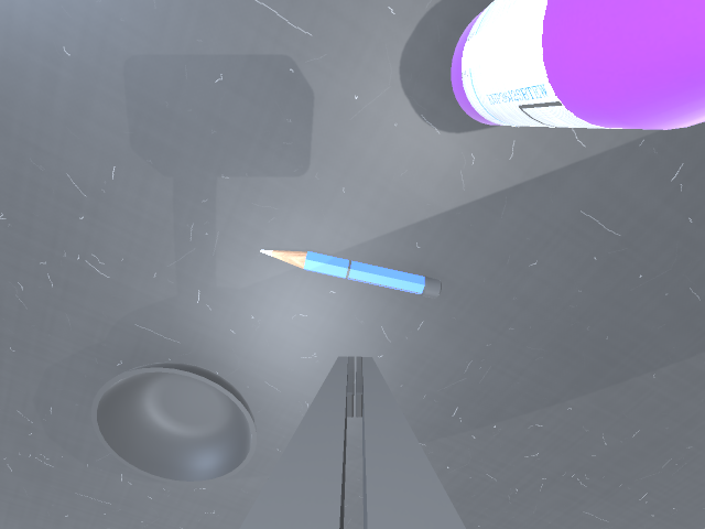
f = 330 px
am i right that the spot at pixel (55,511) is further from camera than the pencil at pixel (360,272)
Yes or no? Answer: yes
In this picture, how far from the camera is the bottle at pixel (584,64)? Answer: 62 mm
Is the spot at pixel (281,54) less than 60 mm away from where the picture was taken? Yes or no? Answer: no
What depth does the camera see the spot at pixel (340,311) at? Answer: 184 mm
